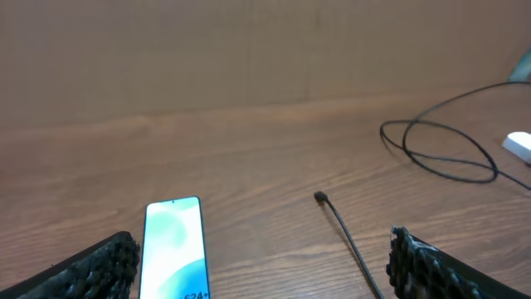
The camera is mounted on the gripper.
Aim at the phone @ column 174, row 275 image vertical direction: Down
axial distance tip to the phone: 14.1 cm
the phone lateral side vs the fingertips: Left
